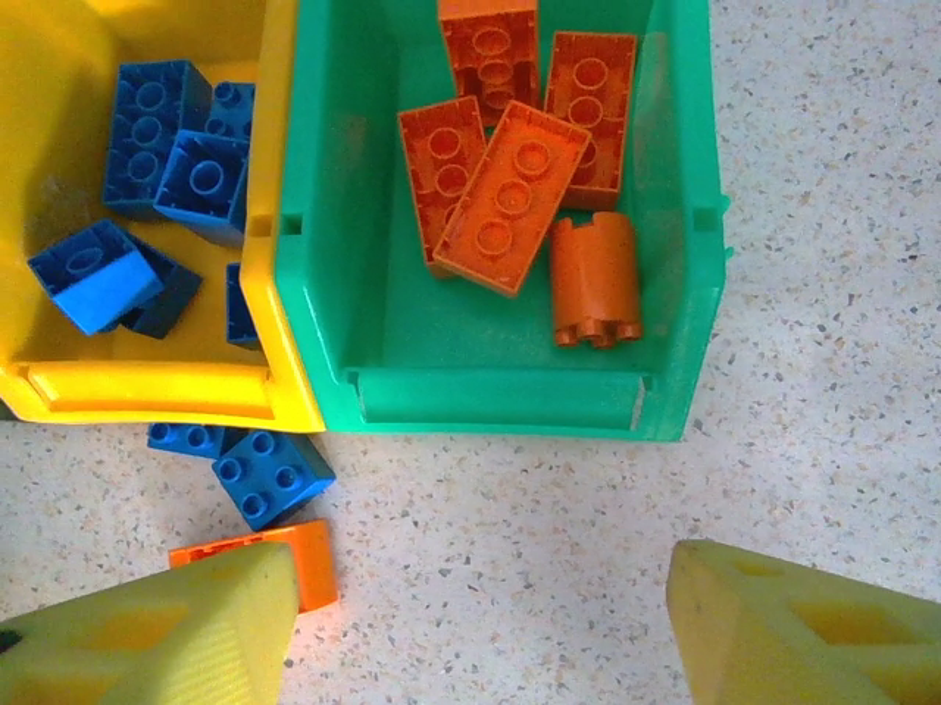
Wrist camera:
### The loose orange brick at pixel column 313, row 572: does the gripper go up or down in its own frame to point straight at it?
In gripper coordinates, the vertical direction toward the loose orange brick at pixel column 313, row 572 is down.

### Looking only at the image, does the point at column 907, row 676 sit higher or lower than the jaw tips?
The point at column 907, row 676 is lower in the image.

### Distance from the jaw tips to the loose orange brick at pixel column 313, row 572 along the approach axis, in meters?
The loose orange brick at pixel column 313, row 572: 0.086 m.

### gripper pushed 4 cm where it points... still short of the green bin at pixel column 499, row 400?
yes

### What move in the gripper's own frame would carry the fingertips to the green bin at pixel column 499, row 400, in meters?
The TCP reaches the green bin at pixel column 499, row 400 after a tool-frame translation of 0.007 m right, 0.022 m down and 0.092 m forward.

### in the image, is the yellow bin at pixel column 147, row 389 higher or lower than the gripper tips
The yellow bin at pixel column 147, row 389 is higher in the image.

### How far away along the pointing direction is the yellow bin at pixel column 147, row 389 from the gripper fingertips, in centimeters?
10.8 cm from the fingertips.

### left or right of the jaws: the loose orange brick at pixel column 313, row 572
Left, that's it.

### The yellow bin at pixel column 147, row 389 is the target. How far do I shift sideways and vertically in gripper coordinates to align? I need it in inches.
Aligning the claw with the yellow bin at pixel column 147, row 389 in the end effector's frame takes 4.6 in left and 1.1 in down.

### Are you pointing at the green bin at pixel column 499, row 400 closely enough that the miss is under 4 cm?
yes

